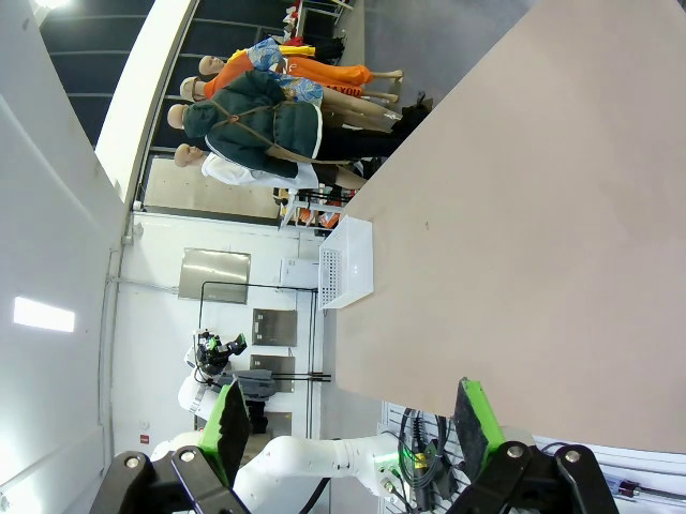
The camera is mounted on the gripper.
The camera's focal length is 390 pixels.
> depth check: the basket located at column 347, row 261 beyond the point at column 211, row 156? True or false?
false
